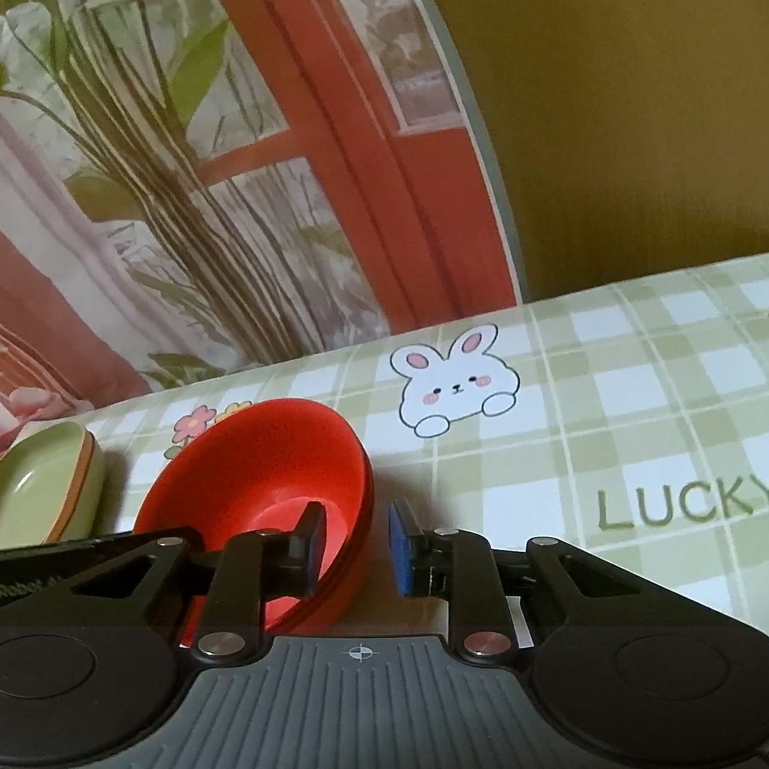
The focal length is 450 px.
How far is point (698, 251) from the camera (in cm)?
29.4
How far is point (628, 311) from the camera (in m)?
0.247
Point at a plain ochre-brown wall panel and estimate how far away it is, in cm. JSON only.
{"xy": [649, 134], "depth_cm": 24.5}
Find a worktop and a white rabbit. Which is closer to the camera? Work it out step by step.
Worktop: pixel (649, 406), depth ≈ 19.4 cm
White rabbit: pixel (455, 382), depth ≈ 26.6 cm
Comparison: 19.4 < 26.6
Closer to the camera: worktop
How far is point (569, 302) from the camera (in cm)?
28.1
